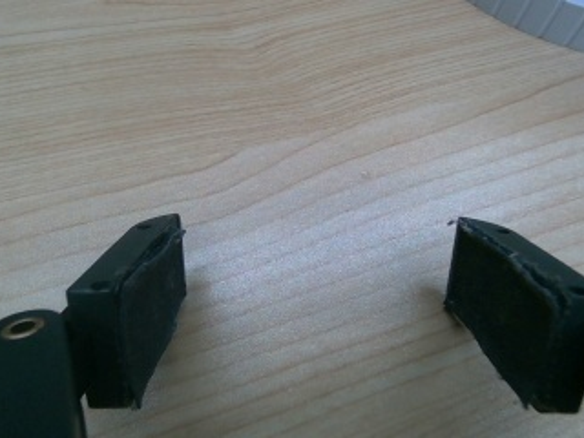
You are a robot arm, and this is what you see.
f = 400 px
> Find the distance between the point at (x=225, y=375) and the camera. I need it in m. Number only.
0.099
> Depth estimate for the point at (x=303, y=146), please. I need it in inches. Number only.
5.3
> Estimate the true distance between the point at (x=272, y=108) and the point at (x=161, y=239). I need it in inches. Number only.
3.0
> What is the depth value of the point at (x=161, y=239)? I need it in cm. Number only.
8.1
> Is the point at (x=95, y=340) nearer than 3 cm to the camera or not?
no
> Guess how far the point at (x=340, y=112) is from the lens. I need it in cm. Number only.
14.2
